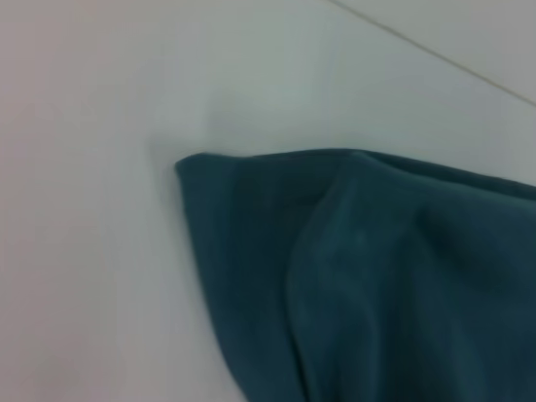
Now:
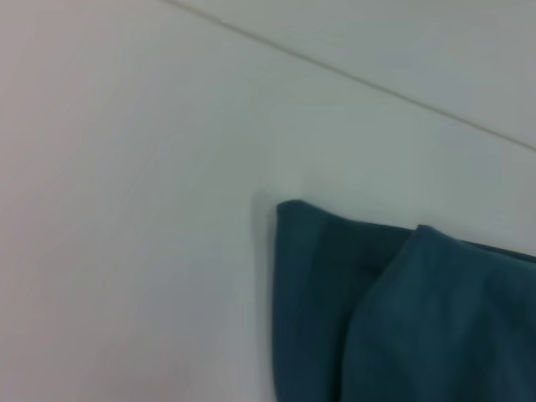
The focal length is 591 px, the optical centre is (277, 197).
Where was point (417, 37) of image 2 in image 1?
out of view
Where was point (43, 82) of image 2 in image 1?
out of view
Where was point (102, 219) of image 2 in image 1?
out of view
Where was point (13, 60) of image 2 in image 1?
out of view
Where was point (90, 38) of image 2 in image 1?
out of view
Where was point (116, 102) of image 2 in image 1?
out of view
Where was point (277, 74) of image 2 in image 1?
out of view
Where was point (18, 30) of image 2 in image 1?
out of view
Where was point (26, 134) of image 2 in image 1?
out of view
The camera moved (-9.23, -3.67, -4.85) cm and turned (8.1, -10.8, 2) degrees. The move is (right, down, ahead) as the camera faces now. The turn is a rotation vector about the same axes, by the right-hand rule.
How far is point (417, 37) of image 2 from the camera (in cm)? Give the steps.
Match in image 1: out of view, so can't triangulate
Estimated depth ≈ 34.3 cm
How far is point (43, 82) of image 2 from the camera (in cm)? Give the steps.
Match in image 1: out of view, so can't triangulate
Estimated depth ≈ 25.7 cm
